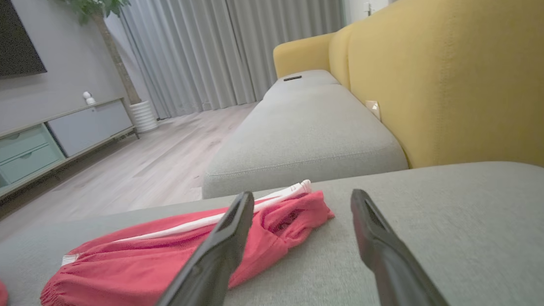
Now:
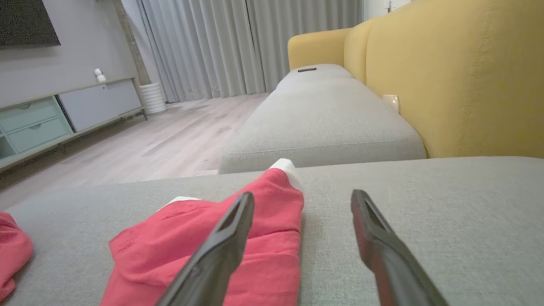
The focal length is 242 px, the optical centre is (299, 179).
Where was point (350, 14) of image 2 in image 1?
[333, 18]
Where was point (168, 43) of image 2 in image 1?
[155, 61]
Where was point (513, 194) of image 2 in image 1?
[479, 209]
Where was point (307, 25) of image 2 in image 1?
[291, 32]
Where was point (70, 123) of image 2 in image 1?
[61, 149]
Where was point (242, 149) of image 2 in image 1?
[222, 169]
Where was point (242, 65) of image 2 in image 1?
[230, 77]
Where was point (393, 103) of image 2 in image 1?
[374, 109]
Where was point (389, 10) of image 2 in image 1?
[369, 13]
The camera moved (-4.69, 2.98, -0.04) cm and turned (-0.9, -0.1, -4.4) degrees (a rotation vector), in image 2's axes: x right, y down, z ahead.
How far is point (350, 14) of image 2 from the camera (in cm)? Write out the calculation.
Same point in image 1: (333, 18)
Lens distortion: small
With the camera's turn undone = (333, 18) rotated by (0.9, 0.1, 4.4) degrees = (346, 16)
Shift in x = 346 - 350 = -4 px, too small to triangulate
Depth: about 312.2 cm
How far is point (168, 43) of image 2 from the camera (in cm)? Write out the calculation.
Same point in image 1: (155, 61)
Lens distortion: small
With the camera's turn undone = (155, 61) rotated by (0.9, 0.1, 4.4) degrees = (164, 46)
Shift in x = 164 - 168 = -4 px, too small to triangulate
Depth: about 336.1 cm
